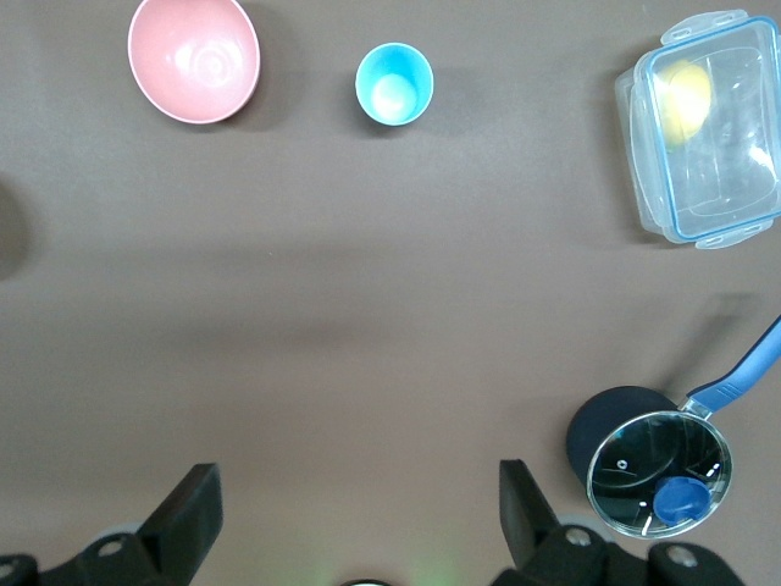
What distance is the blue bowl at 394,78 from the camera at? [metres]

0.532 m

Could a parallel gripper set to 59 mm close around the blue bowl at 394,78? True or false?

false

